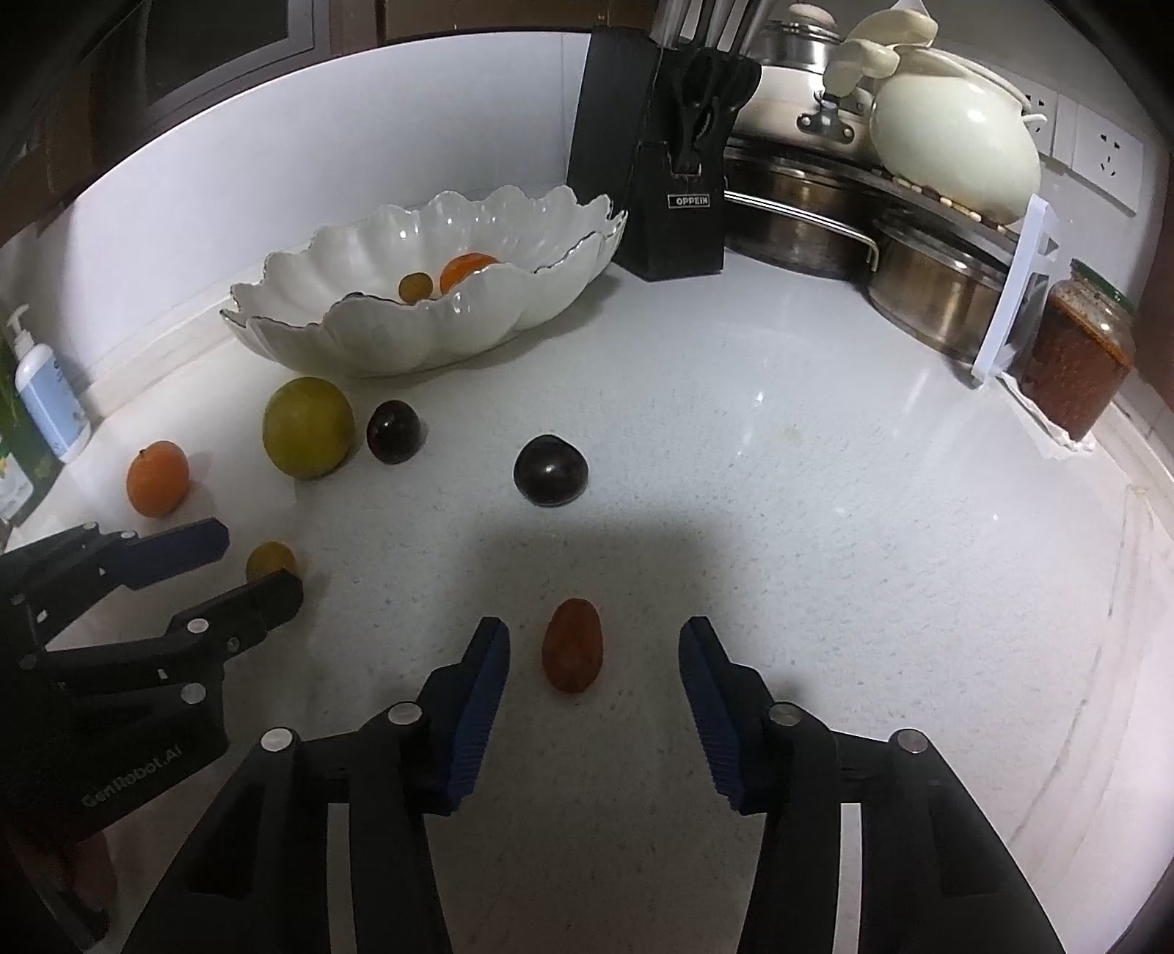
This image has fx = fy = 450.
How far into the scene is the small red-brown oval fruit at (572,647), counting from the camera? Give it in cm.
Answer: around 12.6 cm
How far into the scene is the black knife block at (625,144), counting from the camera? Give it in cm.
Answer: around 26.3 cm
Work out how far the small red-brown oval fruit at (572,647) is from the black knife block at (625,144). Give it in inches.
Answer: around 13.5 in
